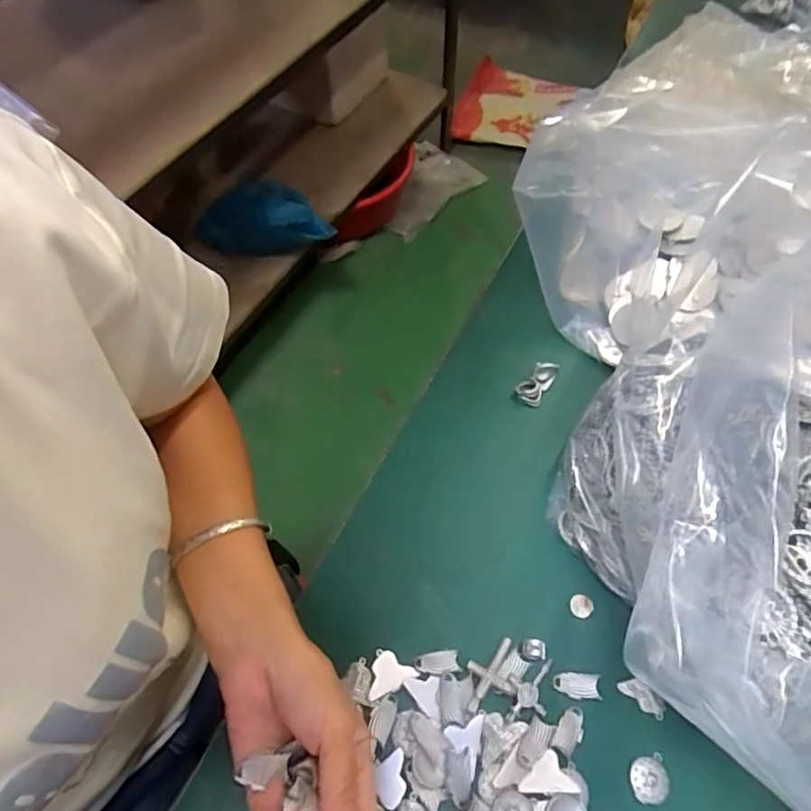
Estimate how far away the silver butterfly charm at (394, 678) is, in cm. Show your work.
Edges: (378, 649), (378, 699)
Actual size ≈ 3.3 cm
Size in the image = 699 - 649 = 50 px
Focal length ≈ 560 px
Distance = focal length · actual size / size in the image = 560 · 3.3 / 50 = 37.0 cm
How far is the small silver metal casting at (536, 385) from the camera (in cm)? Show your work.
Edges: (551, 362), (524, 404)
Actual size ≈ 4.3 cm
Size in the image = √((551 - 524)² + (404 - 362)²) = 50 px
Distance = focal length · actual size / size in the image = 560 · 4.3 / 50 = 48.2 cm
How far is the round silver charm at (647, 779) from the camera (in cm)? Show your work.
Edges: (655, 753), (654, 805)
Actual size ≈ 3.2 cm
Size in the image = √((655 - 654)² + (805 - 753)²) = 52 px
Distance = focal length · actual size / size in the image = 560 · 3.2 / 52 = 34.5 cm
